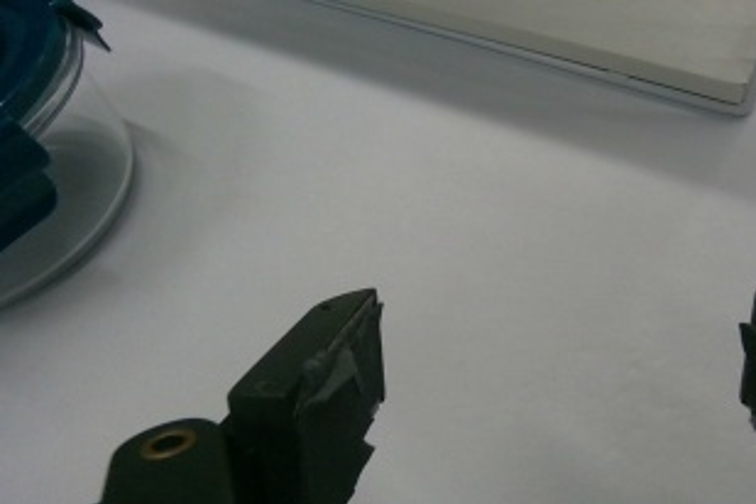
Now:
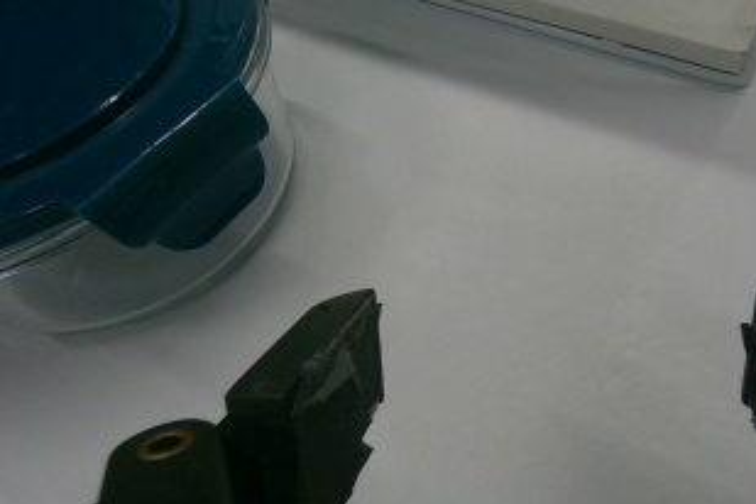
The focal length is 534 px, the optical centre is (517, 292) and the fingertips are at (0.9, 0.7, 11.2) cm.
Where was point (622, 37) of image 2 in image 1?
[627, 70]
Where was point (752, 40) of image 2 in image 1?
[752, 72]
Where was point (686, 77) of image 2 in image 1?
[688, 106]
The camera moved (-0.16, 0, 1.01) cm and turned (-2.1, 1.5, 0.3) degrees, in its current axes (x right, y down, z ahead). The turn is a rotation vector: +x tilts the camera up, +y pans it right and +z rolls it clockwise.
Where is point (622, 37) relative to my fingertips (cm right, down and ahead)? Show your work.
In image 1: (627, 70)
Lens distortion: small, but the shift is too small to rely on once the turn is undone
Depth: about 22.3 cm
Right of the camera = (x - centre x) * depth / focal length = (622 - 517) * 22.3 / 534 = 4.4 cm
Down from the camera = (y - centre y) * depth / focal length = (37 - 292) * 22.3 / 534 = -10.6 cm
Offset = (right, down, depth) - fingertips = (4.4, -10.6, 22.3) - (0.9, 0.7, 11.2) = (3.5, -11.3, 11.1) cm
If I closed now, would that point be between the fingertips? no
